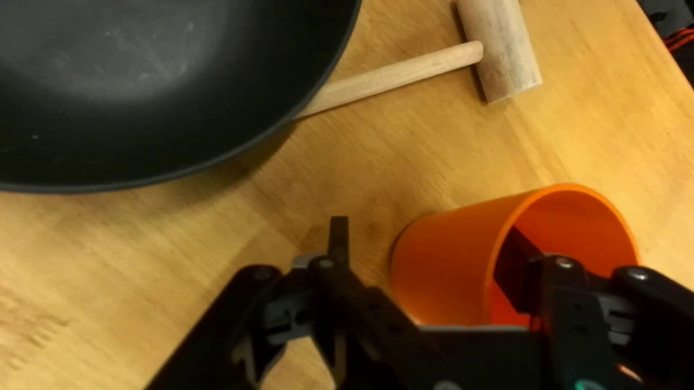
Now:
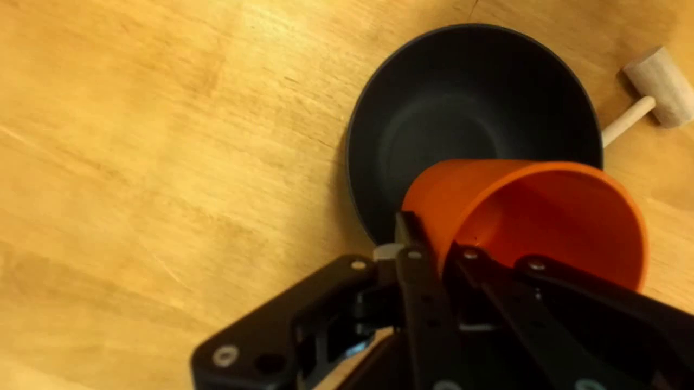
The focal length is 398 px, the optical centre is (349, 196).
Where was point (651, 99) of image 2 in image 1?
[479, 46]
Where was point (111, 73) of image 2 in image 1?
out of view
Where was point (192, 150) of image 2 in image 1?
out of view
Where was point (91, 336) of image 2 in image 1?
out of view
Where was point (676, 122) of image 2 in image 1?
[503, 90]
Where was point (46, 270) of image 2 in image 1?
out of view
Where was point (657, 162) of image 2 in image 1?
[470, 150]
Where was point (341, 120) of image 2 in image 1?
out of view
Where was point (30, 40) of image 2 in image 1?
out of view
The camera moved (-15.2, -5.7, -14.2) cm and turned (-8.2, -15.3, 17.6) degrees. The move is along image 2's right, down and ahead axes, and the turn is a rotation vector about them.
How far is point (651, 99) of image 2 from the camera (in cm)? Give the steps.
Match in image 1: (479, 46)
Lens distortion: small
Without the rotation = (479, 46) rotated by (8.2, 15.3, -17.6) degrees = (550, -105)
Parallax in y = -105 − 99 = -204 px
Pixels from centre = -105 − 196 = -301 px
Depth = (focal length × move down − pixels from centre × move ahead) ÷ parallax = (398 × (-5.7) − (-301) × (-14.2)) ÷ (-204) = (-2268.6 − 4274.2) ÷ (-204) = -6542.8 ÷ (-204) = 32.1 cm
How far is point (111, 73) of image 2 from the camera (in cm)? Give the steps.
Match in image 1: out of view, so can't triangulate
Depth by eye ≈ 29.3 cm
